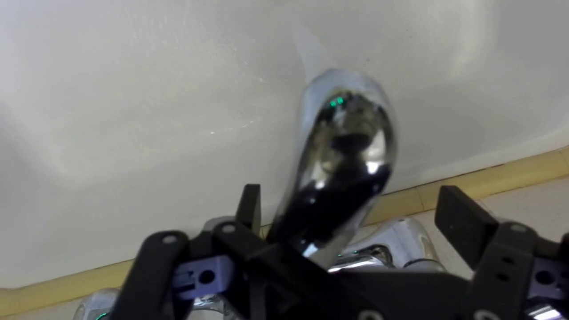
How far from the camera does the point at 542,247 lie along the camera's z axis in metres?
0.112

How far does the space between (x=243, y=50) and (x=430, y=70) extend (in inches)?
10.34

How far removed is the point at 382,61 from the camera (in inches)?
17.90

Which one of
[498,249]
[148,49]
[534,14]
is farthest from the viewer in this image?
[148,49]

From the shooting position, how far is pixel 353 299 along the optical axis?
0.074 m

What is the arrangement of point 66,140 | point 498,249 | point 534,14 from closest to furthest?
point 498,249 < point 534,14 < point 66,140

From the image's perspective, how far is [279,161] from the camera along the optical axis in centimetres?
45.1

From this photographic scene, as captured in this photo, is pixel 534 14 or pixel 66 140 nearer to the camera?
pixel 534 14

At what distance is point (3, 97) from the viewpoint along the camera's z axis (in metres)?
0.448

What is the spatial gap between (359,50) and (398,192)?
0.664 feet

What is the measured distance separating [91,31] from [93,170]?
20.8 centimetres

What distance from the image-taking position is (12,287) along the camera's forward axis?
1.306 ft

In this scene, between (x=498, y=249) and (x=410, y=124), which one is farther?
(x=410, y=124)

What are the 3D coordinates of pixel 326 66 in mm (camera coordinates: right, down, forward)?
(55, -133, 454)

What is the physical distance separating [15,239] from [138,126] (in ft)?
0.689

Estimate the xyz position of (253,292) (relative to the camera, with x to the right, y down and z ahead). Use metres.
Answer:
(-0.010, 0.039, 0.097)

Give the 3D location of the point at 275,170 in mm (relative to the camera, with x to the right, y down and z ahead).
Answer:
(-16, 12, 439)

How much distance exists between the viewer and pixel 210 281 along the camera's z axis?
0.116m

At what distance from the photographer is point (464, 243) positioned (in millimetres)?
136

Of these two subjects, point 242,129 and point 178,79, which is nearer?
point 178,79

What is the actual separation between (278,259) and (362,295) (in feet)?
0.081

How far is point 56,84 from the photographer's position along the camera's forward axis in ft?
1.466

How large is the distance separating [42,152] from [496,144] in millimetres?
614
